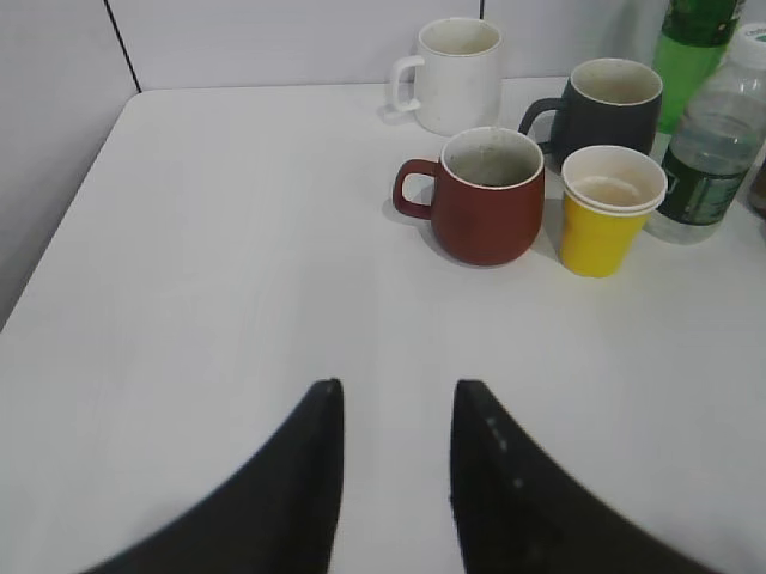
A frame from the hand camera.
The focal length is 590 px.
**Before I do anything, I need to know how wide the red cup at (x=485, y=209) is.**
12.3 cm

